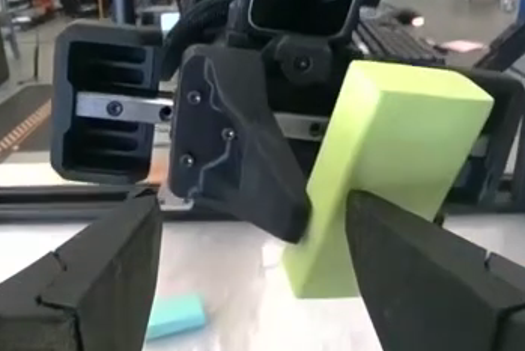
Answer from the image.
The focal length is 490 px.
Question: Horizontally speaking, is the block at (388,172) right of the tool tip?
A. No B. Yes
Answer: B.

